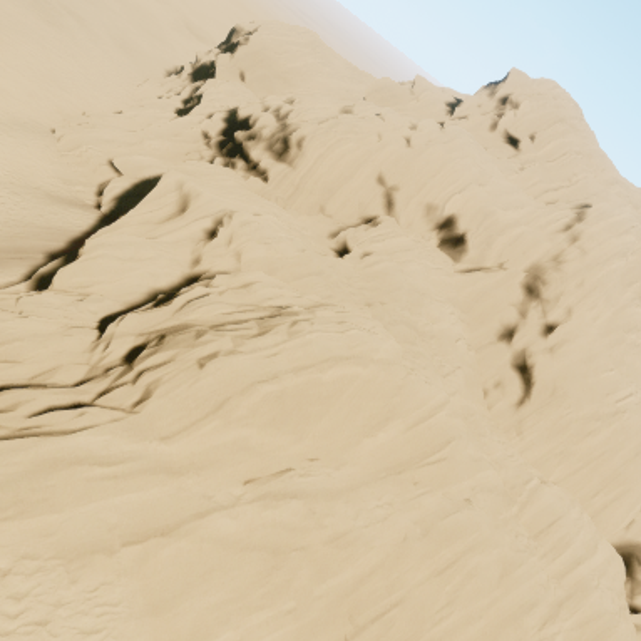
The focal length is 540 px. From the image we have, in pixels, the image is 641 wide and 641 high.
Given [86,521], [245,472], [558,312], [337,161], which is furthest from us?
[337,161]

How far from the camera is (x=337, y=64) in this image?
59189mm

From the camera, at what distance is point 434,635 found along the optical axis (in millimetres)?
18802

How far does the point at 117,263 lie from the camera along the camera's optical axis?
78.0ft

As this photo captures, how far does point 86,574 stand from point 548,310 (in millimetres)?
25889

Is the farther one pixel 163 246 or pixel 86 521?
pixel 163 246

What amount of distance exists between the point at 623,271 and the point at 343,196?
61.3ft

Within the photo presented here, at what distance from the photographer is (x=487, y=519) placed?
64.6 ft

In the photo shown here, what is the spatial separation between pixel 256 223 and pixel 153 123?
91.4 feet

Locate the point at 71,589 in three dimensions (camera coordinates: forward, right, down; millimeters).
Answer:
(13100, -5147, 5593)

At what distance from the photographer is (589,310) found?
29445 millimetres

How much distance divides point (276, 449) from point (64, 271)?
11895mm

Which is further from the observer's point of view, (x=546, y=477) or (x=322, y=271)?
(x=546, y=477)

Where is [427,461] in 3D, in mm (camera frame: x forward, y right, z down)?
(20309, 4095, 5109)

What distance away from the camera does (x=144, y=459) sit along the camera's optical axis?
1494cm

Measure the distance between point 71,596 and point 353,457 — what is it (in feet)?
28.8

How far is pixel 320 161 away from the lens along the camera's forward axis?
107 ft

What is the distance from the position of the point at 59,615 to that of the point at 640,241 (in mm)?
34577

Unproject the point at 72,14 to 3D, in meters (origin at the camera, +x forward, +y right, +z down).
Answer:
(61.77, -27.95, -35.25)

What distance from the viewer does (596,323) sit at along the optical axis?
30.1 m

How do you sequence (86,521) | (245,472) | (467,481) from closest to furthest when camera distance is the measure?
(86,521) < (245,472) < (467,481)

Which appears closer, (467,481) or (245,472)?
(245,472)

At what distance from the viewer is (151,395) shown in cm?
1576
